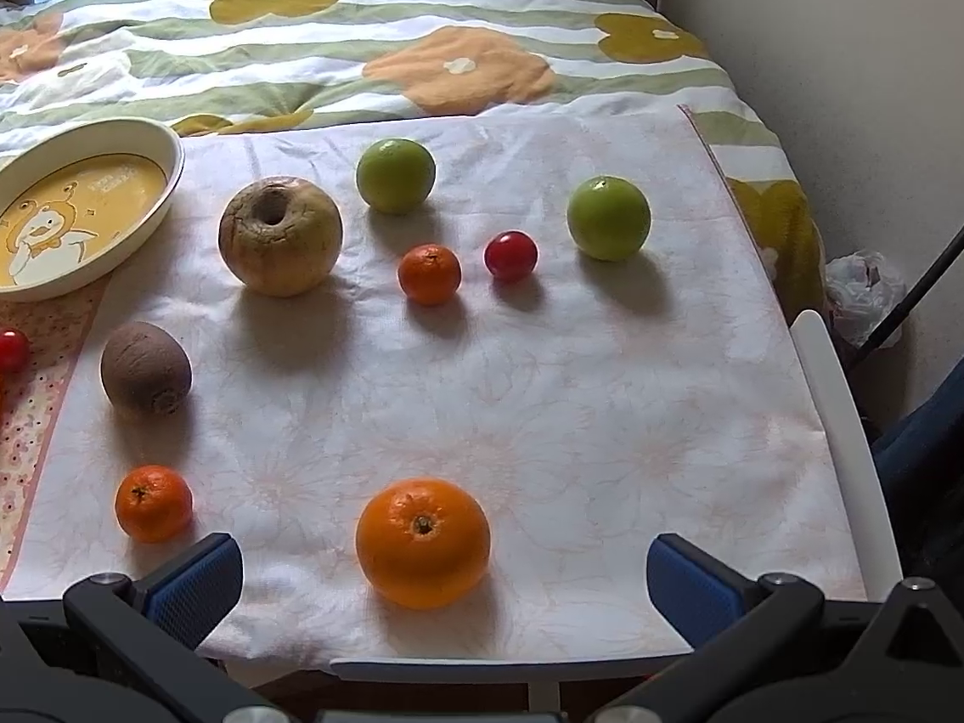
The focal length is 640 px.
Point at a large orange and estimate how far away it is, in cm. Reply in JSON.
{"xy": [424, 543], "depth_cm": 25.2}
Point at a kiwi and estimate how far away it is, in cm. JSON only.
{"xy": [144, 371], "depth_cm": 30.7}
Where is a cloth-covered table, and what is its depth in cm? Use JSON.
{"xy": [602, 411], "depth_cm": 33.8}
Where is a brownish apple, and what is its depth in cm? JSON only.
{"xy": [281, 235], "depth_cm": 33.5}
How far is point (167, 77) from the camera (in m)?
0.90
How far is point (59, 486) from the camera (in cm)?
30.2
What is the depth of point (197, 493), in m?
0.31
